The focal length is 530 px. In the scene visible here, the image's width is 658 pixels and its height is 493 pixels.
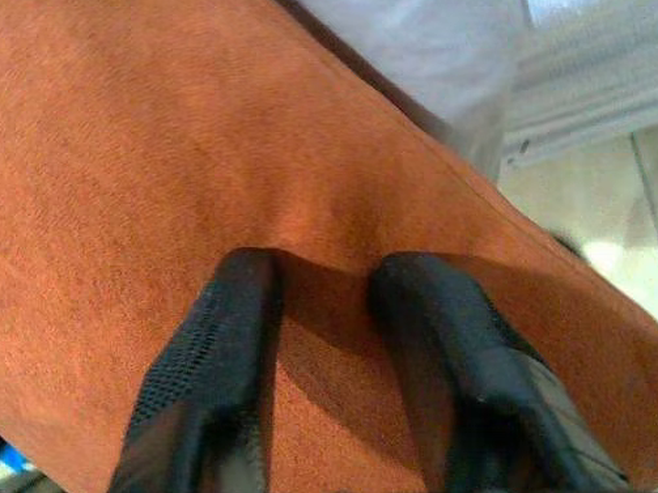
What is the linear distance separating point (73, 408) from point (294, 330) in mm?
52

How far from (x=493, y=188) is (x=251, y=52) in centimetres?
5.7

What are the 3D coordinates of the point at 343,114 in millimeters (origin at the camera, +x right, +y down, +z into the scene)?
(3, -26, 105)

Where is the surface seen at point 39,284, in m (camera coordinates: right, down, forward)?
(-0.058, 0.008, 0.103)

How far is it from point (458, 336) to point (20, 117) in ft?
0.298

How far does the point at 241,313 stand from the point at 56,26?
7.2 centimetres

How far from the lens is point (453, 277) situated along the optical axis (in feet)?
0.279

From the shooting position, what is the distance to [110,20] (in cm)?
10.0

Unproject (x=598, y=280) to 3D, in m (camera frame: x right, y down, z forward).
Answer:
(0.053, 0.007, 0.108)

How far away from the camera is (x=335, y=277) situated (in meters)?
0.102

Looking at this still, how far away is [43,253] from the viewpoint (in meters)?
0.101

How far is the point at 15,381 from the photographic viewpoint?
0.115 m

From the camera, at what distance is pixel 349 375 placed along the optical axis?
0.347 ft

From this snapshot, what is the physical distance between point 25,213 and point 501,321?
89mm

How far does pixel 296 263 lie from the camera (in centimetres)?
10.1

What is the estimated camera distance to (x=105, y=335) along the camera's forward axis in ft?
0.334

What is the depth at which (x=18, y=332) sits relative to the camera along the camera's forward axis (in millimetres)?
108

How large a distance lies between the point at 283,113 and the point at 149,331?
0.050m
